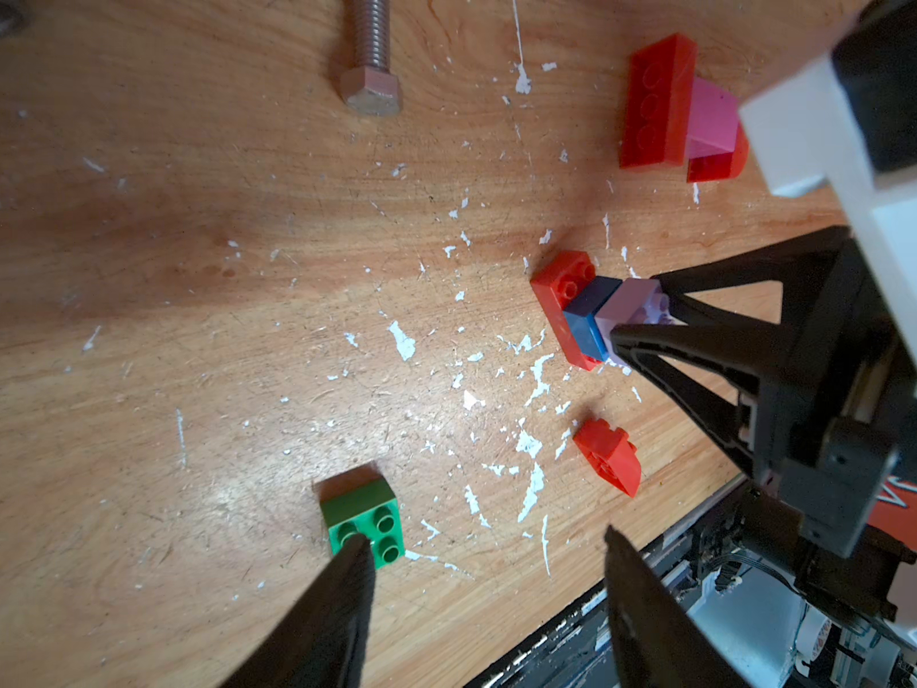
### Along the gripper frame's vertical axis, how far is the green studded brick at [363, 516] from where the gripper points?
down 6.0 cm

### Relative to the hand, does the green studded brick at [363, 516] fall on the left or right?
left

